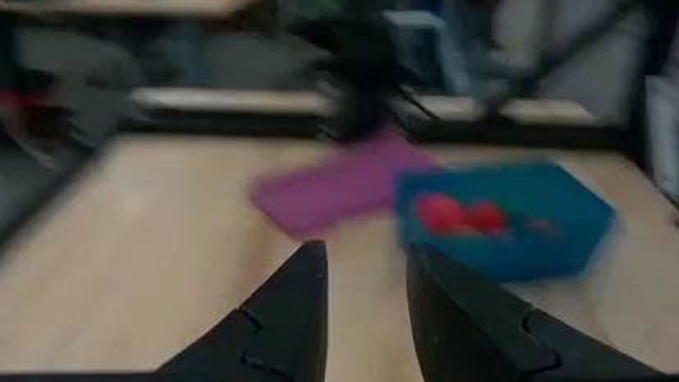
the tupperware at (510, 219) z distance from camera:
0.560 meters.
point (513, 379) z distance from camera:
0.062 meters.
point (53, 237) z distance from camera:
0.550 meters.
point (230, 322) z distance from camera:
0.071 meters.
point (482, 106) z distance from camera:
0.753 meters.
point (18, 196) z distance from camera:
2.226 meters.
